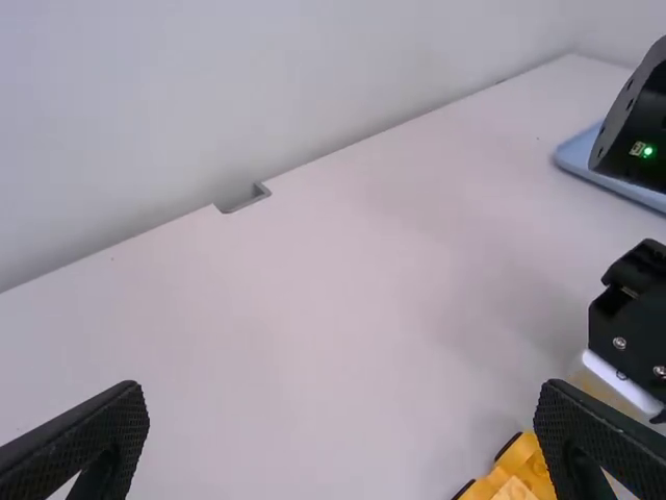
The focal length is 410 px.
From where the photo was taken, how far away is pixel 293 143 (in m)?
0.55

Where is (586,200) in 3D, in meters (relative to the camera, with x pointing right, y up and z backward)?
(0.296, 0.064, -0.488)

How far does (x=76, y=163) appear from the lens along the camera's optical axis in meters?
0.39

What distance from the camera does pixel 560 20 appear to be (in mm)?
802

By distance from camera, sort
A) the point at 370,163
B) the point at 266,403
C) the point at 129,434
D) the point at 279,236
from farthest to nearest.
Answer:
the point at 370,163 → the point at 279,236 → the point at 266,403 → the point at 129,434

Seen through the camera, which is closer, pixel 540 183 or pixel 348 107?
pixel 540 183

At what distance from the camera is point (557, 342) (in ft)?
1.13

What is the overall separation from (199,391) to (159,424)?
35mm

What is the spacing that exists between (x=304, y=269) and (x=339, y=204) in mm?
111

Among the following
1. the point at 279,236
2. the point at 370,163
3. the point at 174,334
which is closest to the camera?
the point at 174,334

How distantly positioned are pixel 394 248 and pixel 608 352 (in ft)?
0.79

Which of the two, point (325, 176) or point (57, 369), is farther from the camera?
point (325, 176)

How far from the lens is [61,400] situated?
1.009ft

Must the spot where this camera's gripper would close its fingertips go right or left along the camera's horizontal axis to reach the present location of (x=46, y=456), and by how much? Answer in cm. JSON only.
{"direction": "left", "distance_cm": 4.6}

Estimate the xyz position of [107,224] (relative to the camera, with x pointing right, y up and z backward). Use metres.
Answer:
(-0.258, 0.032, -0.444)

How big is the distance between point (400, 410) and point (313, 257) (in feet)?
0.58

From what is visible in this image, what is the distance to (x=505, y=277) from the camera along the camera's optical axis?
39.8 centimetres

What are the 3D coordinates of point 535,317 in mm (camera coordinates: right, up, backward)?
(174, -57, -364)

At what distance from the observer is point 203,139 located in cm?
46.3

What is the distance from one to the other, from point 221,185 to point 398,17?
0.33 meters

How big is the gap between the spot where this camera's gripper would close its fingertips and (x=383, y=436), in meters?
0.22

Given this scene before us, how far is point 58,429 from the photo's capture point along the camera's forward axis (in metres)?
0.07

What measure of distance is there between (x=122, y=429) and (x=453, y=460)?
9.91 inches

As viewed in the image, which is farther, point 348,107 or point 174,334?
point 348,107

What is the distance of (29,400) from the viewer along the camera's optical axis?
1.009 ft

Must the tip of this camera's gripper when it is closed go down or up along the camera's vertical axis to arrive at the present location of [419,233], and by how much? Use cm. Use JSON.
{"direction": "up", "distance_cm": 5.6}

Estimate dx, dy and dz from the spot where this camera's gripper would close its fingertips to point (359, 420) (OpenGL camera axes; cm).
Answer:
(1.2, -8.8, -20.2)
